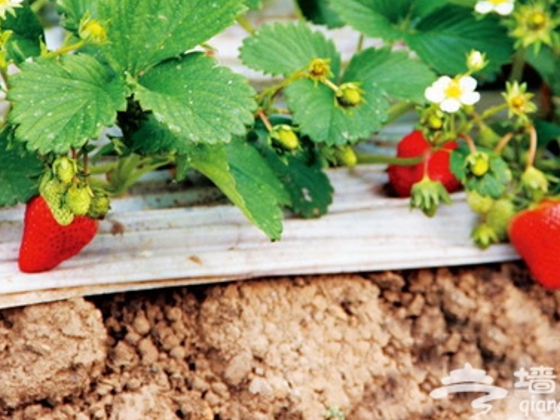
Let me know the depth of the strawberry stem at (386, 159). [inches]
Around 32.3 inches.
What's the distance from my viewpoint to the green strawberry leaf at (173, 5) (inches)?
Close to 27.9 inches.
how far apart the green strawberry leaf at (173, 5) and the strawberry stem at (386, 159)
[inches]
Around 6.5 inches.
At what distance from the camera does the white strawberry flower at (453, 92) appear (inches)?
Around 29.9 inches.
Please give distance of the white strawberry flower at (453, 92) from the red ripe strawberry at (548, 241). [inches]
3.4 inches
how far away is the red ripe strawberry at (548, 241) from the camera in this shot
[inches]
Looks like 30.7 inches.
Tell me the distance from the viewpoint to the point at (213, 233). [inches]
About 31.1 inches from the camera.
